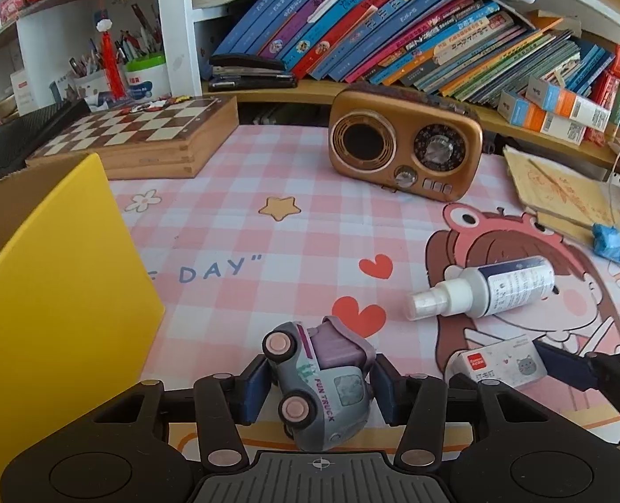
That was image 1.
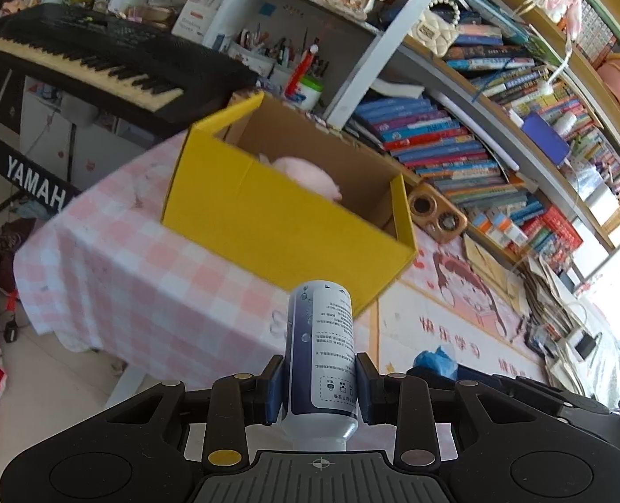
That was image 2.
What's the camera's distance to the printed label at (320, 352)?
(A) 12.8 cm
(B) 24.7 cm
(A)
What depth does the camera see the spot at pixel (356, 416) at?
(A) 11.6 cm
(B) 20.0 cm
(A)
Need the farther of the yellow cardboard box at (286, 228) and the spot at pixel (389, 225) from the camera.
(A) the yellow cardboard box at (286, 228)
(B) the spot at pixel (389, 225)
(B)
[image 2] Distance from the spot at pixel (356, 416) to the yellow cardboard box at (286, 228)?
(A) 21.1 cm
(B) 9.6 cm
(A)
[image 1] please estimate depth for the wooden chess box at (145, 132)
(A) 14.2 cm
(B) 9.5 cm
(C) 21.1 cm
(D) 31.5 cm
(D)
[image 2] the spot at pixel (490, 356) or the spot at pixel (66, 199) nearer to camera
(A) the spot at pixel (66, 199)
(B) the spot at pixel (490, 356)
(B)
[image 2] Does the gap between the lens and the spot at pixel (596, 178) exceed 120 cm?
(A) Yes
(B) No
(B)
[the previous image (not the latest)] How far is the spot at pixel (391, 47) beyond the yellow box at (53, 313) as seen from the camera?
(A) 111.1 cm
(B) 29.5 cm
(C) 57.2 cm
(B)
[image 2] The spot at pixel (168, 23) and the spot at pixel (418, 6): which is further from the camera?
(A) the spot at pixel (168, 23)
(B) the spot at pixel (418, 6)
(A)
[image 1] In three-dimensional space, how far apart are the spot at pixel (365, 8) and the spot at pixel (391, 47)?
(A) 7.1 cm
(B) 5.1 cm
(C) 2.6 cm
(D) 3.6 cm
(A)
